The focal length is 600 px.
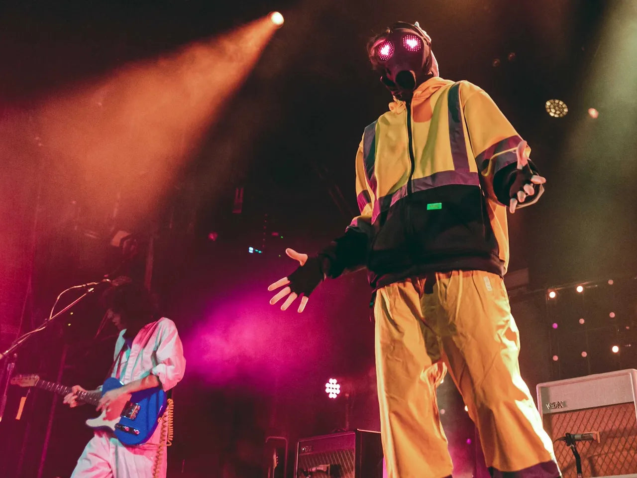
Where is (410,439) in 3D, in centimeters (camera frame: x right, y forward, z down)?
(26, 167, 56)

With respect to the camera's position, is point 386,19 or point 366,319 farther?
point 366,319

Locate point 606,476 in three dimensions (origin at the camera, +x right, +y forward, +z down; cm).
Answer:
(186, 376, 153)

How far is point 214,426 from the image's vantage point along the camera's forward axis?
20.2ft

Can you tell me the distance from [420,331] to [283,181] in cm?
579

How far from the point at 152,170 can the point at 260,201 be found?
1.35 meters

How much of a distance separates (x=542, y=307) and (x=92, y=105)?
6.07m

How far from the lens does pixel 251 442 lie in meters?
6.41

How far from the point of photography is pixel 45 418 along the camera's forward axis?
18.5 ft

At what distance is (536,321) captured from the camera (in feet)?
26.2

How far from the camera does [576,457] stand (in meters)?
3.90

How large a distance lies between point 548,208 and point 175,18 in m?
5.14

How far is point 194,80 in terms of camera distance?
20.9ft

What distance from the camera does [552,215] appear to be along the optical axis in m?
7.80

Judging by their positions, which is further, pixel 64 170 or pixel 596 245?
pixel 596 245

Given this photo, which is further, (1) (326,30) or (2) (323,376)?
(2) (323,376)

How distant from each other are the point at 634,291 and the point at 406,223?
6.30 m

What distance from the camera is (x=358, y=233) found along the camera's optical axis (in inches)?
85.0

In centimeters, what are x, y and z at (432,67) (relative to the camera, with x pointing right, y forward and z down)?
(44, 226, -65)

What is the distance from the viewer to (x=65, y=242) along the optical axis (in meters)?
6.21

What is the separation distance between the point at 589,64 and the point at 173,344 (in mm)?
4880

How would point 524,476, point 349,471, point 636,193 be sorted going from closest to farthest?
point 524,476 < point 349,471 < point 636,193

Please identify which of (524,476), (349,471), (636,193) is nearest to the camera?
(524,476)
